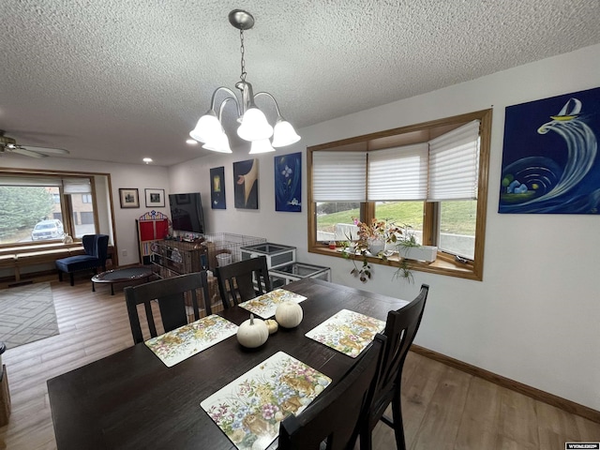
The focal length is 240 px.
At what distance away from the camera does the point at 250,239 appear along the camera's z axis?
3.73 m

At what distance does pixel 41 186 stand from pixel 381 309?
656 centimetres

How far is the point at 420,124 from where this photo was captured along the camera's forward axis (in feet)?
6.82

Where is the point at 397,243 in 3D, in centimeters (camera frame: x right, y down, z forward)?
(101, 19, 246)

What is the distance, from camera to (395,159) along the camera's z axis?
2.56 meters

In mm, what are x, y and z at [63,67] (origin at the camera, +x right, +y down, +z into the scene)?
(-1548, -1033, 1562)

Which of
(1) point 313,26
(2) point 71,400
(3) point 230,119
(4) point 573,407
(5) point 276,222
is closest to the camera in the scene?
(2) point 71,400

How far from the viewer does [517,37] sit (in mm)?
1354

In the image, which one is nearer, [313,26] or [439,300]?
[313,26]

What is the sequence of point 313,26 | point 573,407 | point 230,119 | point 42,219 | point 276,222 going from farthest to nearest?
point 42,219
point 276,222
point 230,119
point 573,407
point 313,26

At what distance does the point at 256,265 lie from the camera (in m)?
1.88

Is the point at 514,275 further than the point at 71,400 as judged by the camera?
Yes

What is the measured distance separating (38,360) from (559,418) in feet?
13.8

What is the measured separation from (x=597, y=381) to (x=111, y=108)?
430cm

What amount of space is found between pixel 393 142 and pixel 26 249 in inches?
258

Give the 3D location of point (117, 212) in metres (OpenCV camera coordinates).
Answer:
(-3.81, -0.26, 5.00)

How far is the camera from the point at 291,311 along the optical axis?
4.16 ft

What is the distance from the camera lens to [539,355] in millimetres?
1711

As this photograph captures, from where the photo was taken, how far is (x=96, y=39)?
1.31 metres

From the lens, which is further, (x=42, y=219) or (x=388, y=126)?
(x=42, y=219)

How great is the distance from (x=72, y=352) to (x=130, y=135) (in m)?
2.53

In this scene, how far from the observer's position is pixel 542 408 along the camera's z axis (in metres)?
1.65

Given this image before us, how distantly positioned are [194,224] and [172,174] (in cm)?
185
